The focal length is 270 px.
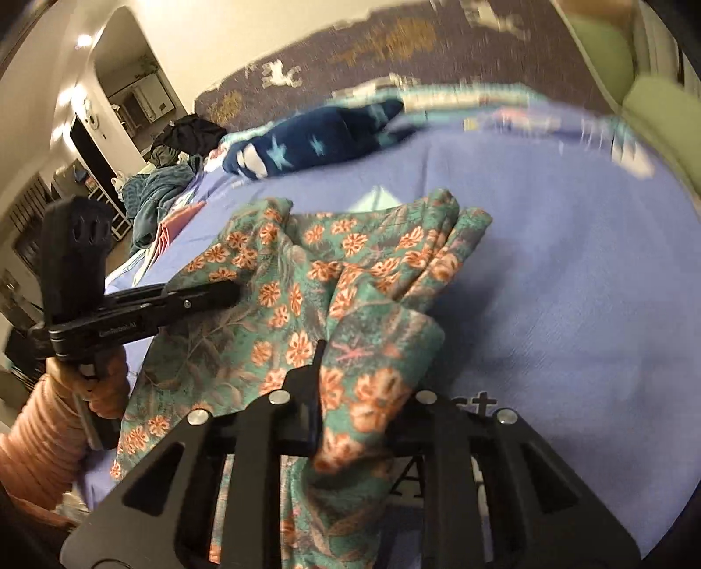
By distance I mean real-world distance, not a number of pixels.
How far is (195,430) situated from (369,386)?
0.05 meters

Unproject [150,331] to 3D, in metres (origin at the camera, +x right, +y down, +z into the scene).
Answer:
(-0.121, 0.032, 0.127)

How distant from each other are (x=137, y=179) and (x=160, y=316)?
1394mm

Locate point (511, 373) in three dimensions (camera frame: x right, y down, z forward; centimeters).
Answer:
(8.4, 5.0, 11.8)

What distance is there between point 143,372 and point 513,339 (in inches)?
9.73

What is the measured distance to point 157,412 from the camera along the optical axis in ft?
0.45

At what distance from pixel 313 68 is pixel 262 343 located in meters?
1.20

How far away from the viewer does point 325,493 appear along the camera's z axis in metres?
0.07

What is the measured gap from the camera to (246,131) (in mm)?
1014

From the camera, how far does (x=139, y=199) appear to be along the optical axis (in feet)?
3.19

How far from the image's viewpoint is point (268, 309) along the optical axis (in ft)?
0.58

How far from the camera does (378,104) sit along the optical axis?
365 millimetres

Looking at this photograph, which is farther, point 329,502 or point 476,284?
point 476,284

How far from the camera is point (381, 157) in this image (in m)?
0.33

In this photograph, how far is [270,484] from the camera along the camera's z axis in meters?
0.05

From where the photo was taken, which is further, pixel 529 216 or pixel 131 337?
pixel 529 216
